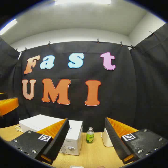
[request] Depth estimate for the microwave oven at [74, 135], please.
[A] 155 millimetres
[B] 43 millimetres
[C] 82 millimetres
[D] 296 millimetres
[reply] D
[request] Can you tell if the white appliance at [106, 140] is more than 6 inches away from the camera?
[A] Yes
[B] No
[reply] A
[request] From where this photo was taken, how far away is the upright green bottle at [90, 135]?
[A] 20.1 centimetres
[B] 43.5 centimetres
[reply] B
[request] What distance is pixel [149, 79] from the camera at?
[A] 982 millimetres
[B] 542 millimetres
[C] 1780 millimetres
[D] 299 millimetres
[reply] B
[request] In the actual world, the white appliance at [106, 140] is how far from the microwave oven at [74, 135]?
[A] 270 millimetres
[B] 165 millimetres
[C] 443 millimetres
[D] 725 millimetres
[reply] A
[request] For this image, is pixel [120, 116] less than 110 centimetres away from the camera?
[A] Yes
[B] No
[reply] A
